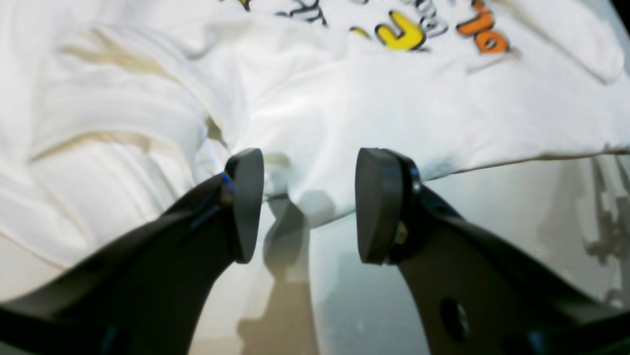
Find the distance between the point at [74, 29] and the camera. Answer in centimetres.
16.3 centimetres from the camera.

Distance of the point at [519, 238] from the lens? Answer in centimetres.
About 20.5 centimetres.

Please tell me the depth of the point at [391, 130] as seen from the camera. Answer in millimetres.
202 millimetres or so.

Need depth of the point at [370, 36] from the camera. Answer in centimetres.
Roughly 22.9 centimetres from the viewpoint.

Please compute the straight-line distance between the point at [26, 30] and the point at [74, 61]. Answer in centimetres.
About 3.7 centimetres, straight-line.

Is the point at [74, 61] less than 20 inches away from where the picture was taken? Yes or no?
Yes

